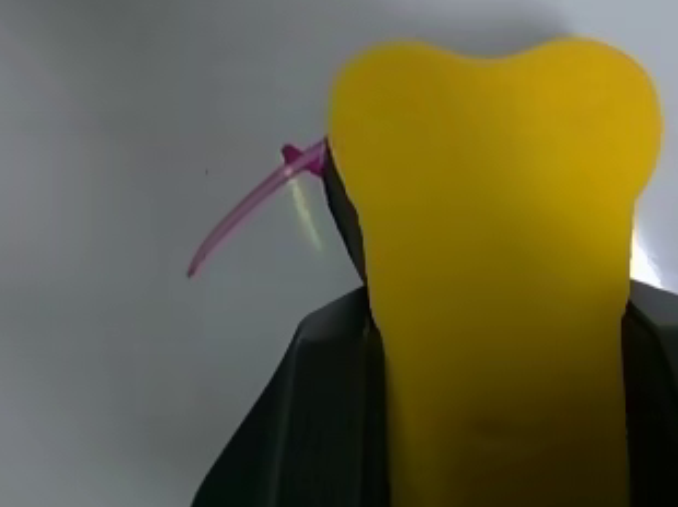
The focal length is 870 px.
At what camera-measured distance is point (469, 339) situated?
0.080 m

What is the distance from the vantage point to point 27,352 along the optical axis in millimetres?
111

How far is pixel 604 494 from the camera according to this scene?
0.262 feet

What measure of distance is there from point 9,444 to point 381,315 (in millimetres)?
59

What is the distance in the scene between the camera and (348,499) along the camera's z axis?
65mm

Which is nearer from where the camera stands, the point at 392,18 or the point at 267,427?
the point at 267,427

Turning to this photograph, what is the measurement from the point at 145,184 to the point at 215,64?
17 millimetres

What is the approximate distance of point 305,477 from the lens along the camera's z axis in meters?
0.066

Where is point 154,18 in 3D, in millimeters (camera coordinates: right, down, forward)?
(-22, -28, 103)

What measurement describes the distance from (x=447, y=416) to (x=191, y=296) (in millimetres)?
42

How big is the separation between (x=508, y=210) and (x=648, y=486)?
1.10 inches

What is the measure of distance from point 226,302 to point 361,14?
3.9 centimetres

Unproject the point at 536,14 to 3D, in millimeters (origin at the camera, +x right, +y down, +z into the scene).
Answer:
(24, -29, 103)

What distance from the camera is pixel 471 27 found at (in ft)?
0.341

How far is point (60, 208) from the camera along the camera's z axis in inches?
4.22

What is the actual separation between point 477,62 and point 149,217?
0.046 m

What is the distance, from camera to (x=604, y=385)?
0.080 meters

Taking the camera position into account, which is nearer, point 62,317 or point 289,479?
point 289,479

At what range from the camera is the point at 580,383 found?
0.080 m

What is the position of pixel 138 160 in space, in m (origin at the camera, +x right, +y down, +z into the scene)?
(-0.024, -0.011, 0.106)
